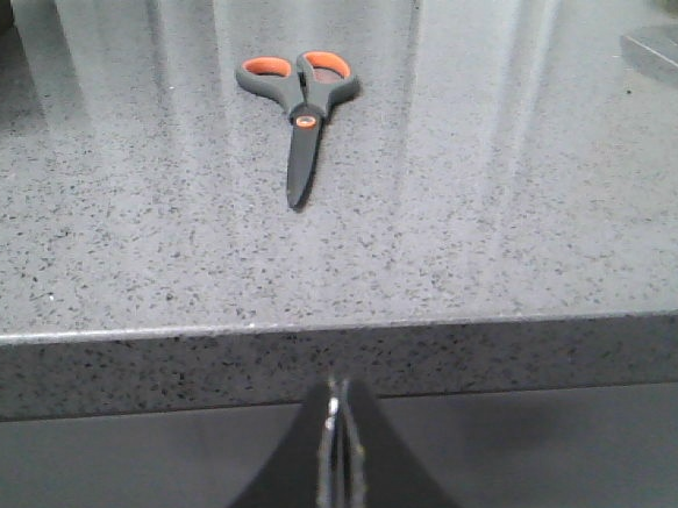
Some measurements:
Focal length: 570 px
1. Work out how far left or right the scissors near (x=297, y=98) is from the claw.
2.2 cm to the left.
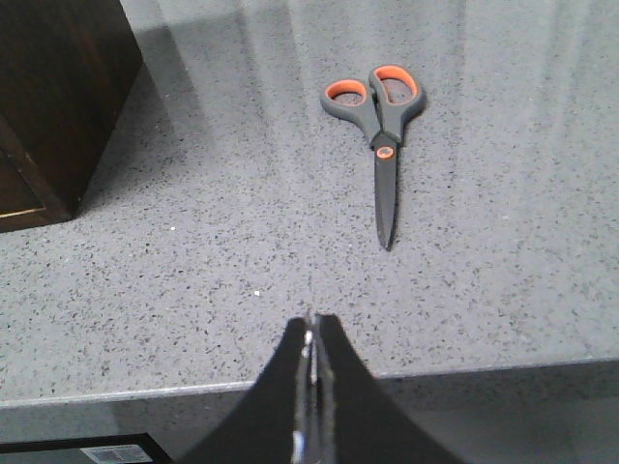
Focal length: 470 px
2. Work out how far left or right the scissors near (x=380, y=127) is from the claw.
5.2 cm to the right.
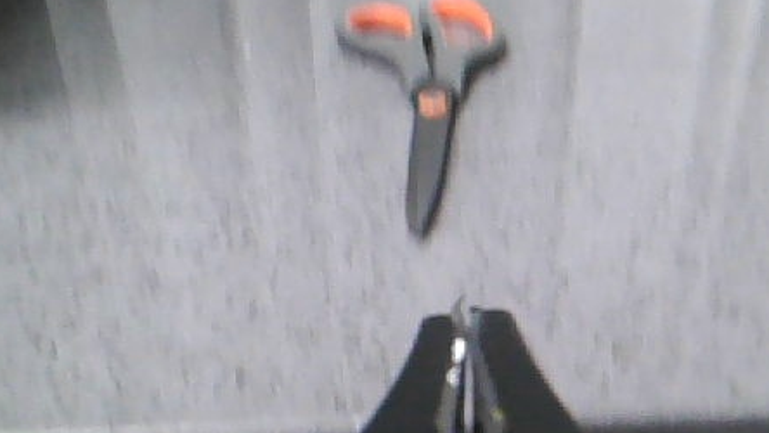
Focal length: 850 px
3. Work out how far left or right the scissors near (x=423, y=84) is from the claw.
1.5 cm to the left.
